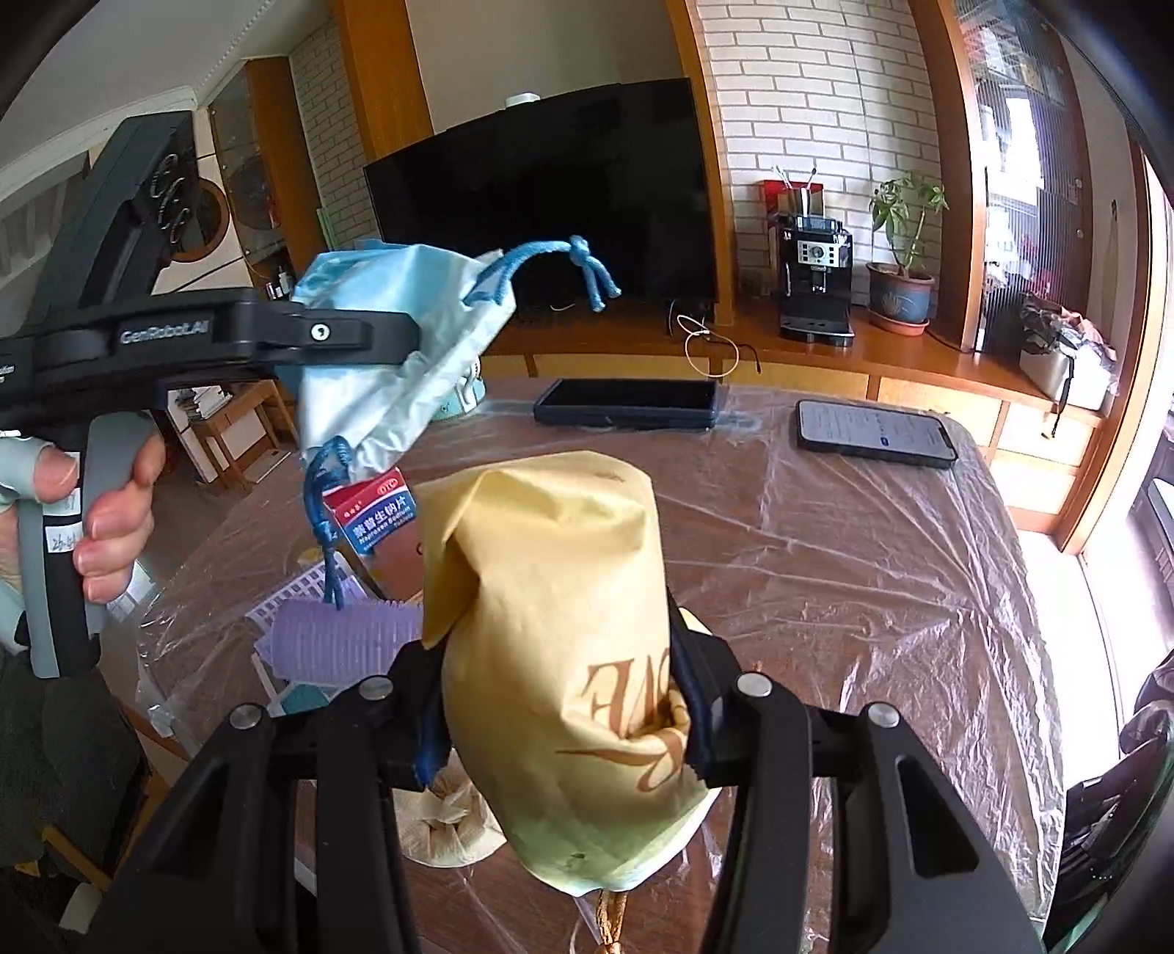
**Of the two, the dark case at column 627, row 404 and the table at column 844, row 588, which is closest to the camera?**
That would be the table.

**How long would the dark case at column 627, row 404 be if I held it up to a ruler?**
Around 6.2 inches long.

**Compare the yellow cloth bag at column 557, row 661 with the phone at column 877, row 434: which one is closer to the camera?**
Going with the yellow cloth bag.

